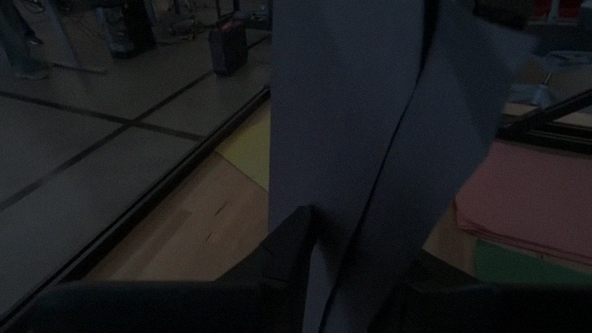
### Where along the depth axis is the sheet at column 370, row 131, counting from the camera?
0.08 metres.

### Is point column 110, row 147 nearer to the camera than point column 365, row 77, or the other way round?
Point column 365, row 77.

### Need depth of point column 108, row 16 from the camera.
3.13 metres.

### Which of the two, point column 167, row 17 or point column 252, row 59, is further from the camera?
Point column 167, row 17.

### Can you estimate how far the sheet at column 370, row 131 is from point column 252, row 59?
3.60 metres.

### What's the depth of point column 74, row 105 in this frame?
2.55 metres.

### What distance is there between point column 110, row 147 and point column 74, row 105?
0.90 metres.

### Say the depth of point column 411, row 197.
0.07 metres.

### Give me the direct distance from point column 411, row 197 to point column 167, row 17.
4.82 metres.

